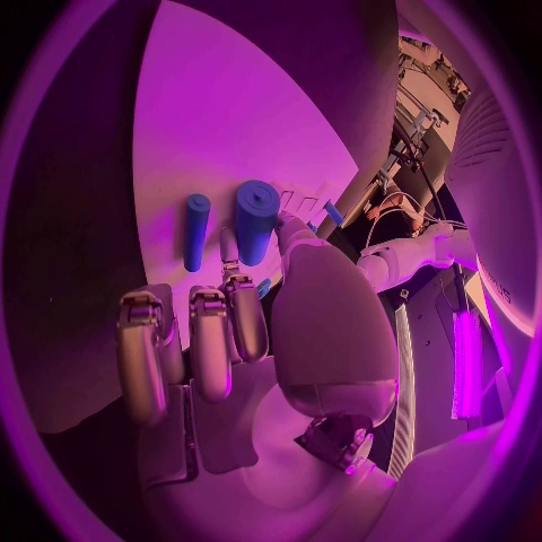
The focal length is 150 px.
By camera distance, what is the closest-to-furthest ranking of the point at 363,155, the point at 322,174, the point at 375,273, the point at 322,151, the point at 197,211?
the point at 197,211 < the point at 322,151 < the point at 322,174 < the point at 363,155 < the point at 375,273

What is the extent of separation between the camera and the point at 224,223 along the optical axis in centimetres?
12.2

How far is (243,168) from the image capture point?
97 millimetres

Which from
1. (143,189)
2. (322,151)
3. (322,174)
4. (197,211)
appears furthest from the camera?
(322,174)

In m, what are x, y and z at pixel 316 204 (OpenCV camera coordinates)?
(0.079, -0.083, 0.223)

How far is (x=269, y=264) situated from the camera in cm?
29.8

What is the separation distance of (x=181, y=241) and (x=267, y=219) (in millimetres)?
64

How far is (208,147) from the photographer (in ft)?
0.225

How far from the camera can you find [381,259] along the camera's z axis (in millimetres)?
346

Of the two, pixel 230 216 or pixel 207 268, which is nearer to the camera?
pixel 230 216

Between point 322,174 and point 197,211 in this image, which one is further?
point 322,174

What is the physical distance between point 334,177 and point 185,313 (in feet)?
0.903

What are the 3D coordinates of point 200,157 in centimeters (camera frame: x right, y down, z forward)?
(-3.6, -4.9, 7.0)

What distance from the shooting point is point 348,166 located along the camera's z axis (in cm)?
22.4

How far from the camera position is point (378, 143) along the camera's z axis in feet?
0.869

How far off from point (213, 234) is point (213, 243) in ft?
0.034

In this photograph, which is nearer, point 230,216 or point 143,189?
point 143,189

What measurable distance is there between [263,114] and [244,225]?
62mm

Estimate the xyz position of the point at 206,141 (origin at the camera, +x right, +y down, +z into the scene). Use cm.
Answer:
(-3.2, -5.4, 6.5)

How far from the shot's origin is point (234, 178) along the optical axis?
0.098 meters

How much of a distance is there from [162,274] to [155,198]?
0.059 metres

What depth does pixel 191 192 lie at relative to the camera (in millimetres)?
81

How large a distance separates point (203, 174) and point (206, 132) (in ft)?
0.069
